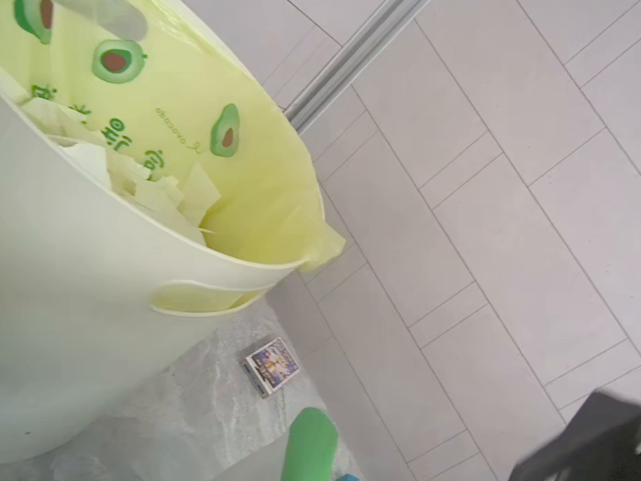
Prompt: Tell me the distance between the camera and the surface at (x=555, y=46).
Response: 60.7 centimeters

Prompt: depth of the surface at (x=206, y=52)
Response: 42.6 centimeters

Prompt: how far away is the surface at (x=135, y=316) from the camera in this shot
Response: 26.9 centimeters

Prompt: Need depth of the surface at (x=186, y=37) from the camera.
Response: 42.0 centimeters

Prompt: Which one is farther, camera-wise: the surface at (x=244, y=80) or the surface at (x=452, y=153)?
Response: The surface at (x=452, y=153)

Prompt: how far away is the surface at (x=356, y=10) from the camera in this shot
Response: 68.6 centimeters

